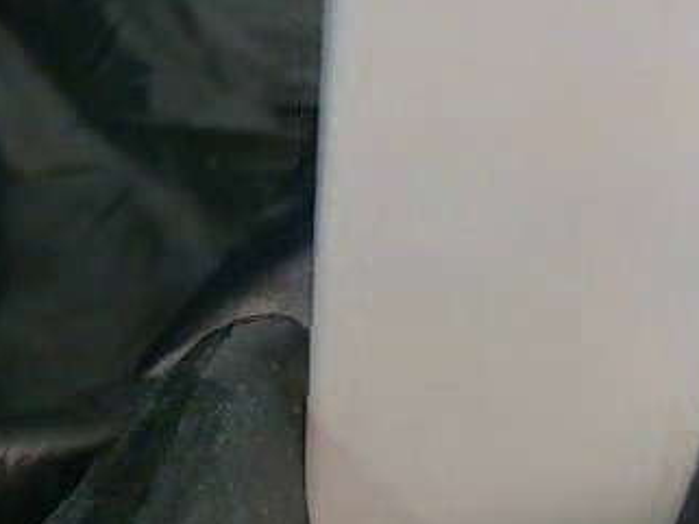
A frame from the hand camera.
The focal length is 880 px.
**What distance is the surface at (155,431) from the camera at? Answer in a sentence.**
The estimated depth of the surface at (155,431) from the camera is 74 millimeters.

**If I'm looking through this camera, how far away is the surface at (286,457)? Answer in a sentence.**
Looking through the camera, the surface at (286,457) is about 81 millimeters away.

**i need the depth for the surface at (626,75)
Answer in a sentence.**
From the lens, the surface at (626,75) is about 59 millimeters away.

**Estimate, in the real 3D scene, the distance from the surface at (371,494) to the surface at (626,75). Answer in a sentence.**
The segment joining the surface at (371,494) and the surface at (626,75) has a length of 46 millimeters.

